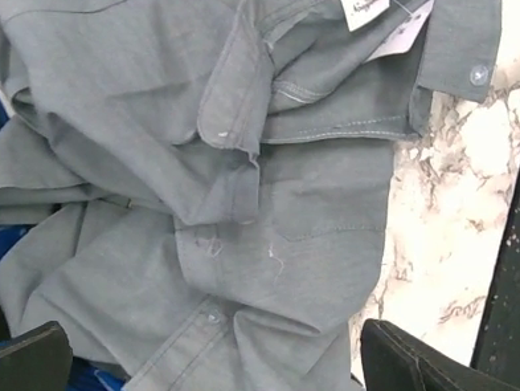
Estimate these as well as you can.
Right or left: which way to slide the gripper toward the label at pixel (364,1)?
right
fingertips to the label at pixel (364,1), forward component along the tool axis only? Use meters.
0.251m
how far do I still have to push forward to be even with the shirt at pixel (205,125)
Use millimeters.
171mm
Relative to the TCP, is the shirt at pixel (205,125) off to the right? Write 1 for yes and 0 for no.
0
